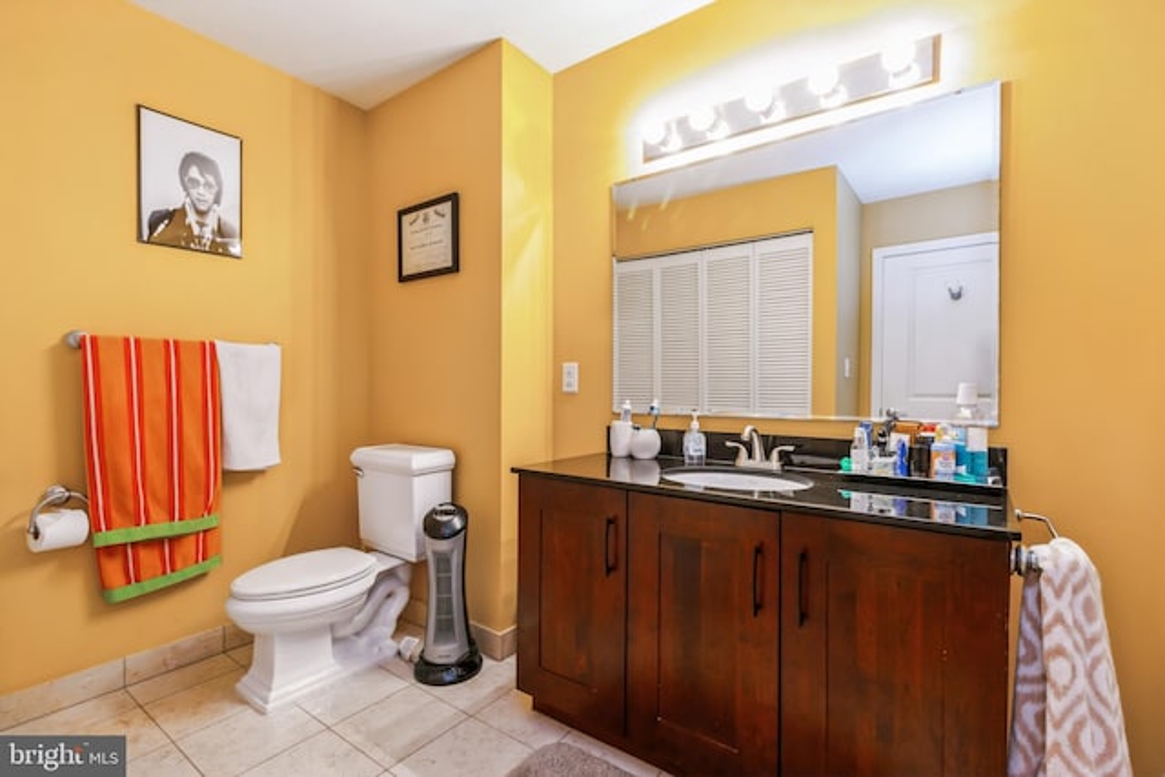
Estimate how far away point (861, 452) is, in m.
1.637
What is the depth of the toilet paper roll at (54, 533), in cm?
177.5
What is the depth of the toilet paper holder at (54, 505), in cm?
183.3
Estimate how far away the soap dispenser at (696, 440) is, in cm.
201.4
